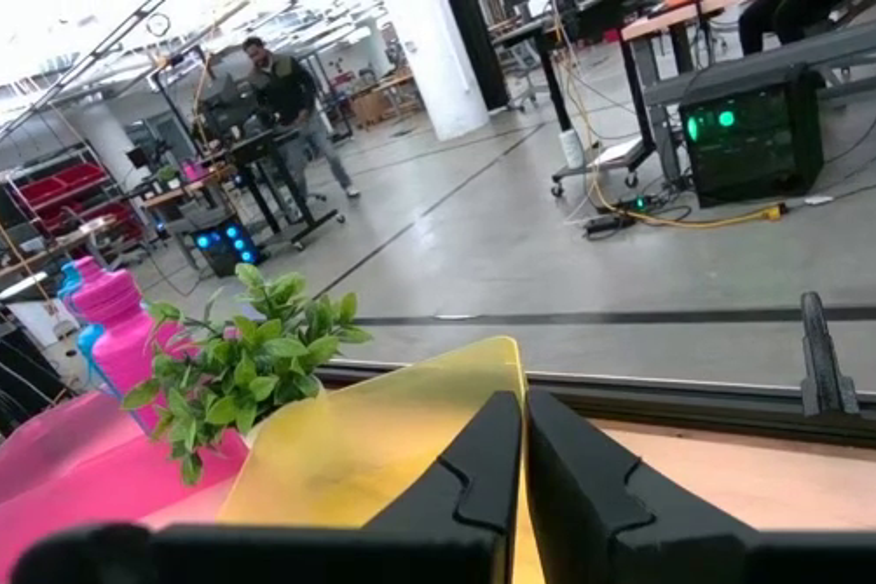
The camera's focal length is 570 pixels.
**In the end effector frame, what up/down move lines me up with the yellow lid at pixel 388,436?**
down by 6.2 inches

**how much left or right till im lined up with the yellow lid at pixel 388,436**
left by 2.5 inches

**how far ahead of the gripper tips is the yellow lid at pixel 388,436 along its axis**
9.3 inches

